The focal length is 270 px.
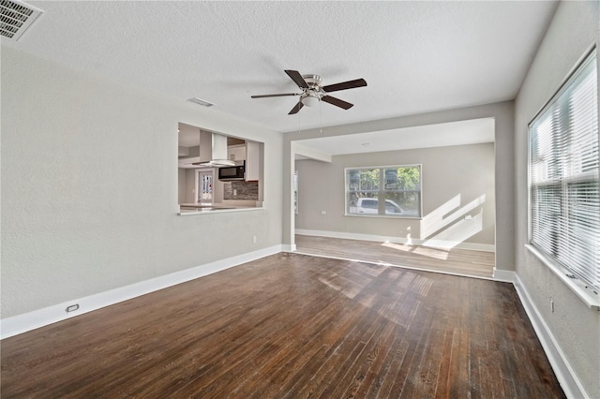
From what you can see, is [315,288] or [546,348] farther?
[315,288]

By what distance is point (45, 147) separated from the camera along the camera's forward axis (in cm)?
271

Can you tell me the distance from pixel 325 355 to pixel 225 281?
89.4 inches

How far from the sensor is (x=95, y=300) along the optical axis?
3.08 m

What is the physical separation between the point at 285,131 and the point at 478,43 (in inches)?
158

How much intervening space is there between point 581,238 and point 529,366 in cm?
104

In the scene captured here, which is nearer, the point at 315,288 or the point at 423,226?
the point at 315,288

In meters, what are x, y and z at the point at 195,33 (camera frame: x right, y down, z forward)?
(-0.90, -1.43, 2.33)

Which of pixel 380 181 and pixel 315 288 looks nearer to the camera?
pixel 315 288

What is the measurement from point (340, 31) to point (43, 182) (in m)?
3.19

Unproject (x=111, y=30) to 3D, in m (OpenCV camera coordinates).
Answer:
(-1.61, -1.44, 2.30)

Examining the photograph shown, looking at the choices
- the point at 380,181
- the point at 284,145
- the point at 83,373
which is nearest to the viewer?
the point at 83,373

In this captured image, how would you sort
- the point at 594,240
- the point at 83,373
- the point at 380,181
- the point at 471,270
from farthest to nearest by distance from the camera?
the point at 380,181 > the point at 471,270 > the point at 83,373 > the point at 594,240

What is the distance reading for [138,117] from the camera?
11.4 feet

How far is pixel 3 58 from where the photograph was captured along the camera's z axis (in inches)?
96.4

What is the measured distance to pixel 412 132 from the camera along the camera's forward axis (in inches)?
204

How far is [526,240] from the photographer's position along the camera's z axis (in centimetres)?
315

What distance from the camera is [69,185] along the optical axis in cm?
289

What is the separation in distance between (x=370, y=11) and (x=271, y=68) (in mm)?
1252

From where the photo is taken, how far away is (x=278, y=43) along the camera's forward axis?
8.14ft

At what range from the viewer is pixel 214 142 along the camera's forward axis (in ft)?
19.2

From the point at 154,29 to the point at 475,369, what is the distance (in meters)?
3.70

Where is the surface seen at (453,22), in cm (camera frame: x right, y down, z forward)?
(125, -144, 220)
